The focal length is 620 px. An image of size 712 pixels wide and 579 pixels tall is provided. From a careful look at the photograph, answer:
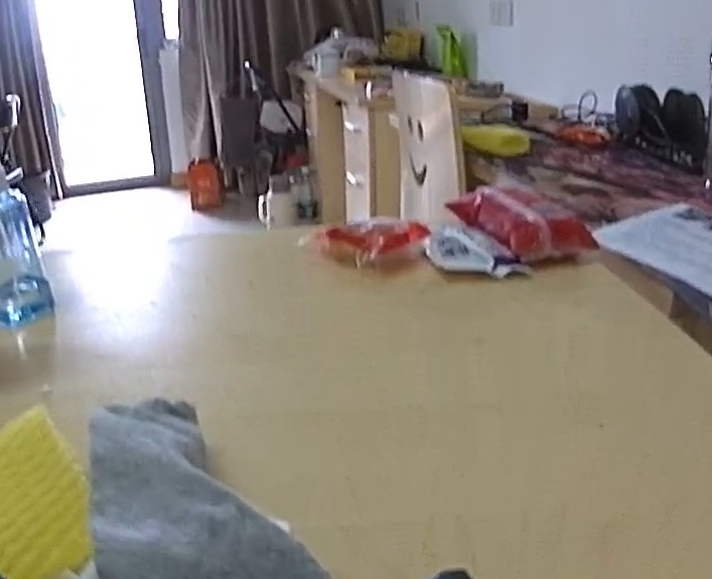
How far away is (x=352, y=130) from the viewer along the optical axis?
1802 mm

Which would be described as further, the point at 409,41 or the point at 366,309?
the point at 409,41

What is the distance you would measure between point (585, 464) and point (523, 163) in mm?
638

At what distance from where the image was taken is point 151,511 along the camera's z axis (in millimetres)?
168

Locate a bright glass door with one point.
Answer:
[95,27]

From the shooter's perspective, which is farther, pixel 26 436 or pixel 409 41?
pixel 409 41

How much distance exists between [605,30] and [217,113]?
2.370 meters

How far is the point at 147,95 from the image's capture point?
3.488 metres

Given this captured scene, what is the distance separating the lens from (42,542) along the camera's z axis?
0.542 ft

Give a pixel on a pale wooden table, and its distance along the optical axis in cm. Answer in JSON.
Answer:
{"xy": [568, 430], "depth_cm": 28.1}

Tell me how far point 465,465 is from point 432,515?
0.035 m

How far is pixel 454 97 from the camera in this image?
820 mm

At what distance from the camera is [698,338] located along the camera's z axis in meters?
0.434

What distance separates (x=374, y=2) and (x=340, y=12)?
0.668 ft

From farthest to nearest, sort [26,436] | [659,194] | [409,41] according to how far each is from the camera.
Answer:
1. [409,41]
2. [659,194]
3. [26,436]

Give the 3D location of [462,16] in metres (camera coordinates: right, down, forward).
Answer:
(0.460, -1.076, 2.250)

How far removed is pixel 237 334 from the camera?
1.156 ft

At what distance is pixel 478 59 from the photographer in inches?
85.51

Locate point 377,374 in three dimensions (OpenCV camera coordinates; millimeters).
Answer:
(11, 43, 319)
